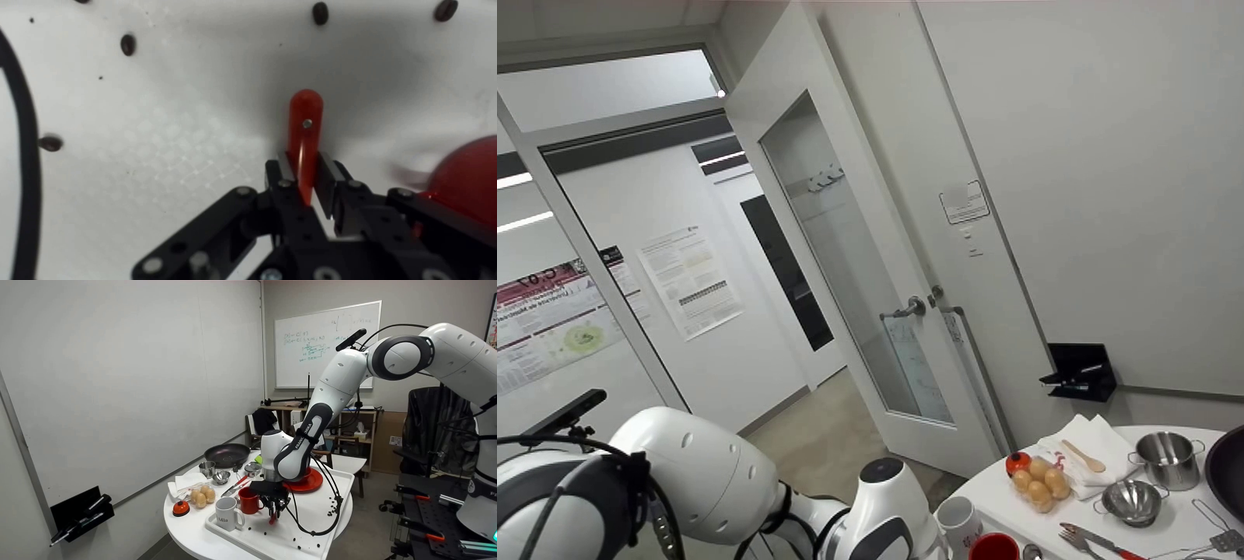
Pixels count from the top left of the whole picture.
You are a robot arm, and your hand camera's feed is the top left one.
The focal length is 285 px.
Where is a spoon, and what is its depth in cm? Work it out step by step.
Position in the image: (306, 110)
Endpoints: (288, 146), (317, 148)
Size in the image = √((317 - 288)² + (148 - 146)²) = 29 px
Physical size ≈ 1.6 cm
Depth = focal length × physical size / size in the image = 285 × 1.6 / 29 = 15.7 cm
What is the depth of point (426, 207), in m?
0.112
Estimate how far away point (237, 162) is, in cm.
17.6
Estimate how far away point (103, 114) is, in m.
0.164
